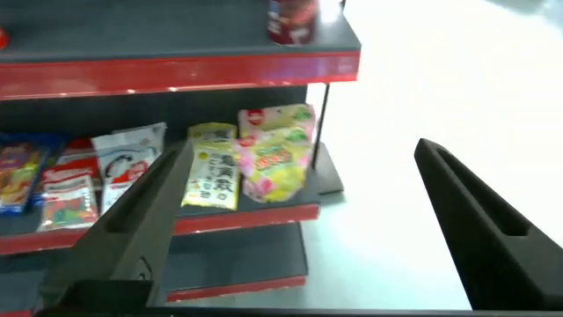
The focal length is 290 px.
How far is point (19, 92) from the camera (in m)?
0.343
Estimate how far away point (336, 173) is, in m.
1.460
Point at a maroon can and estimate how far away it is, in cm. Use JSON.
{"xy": [294, 13], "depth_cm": 33.9}
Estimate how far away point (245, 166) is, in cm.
62.5
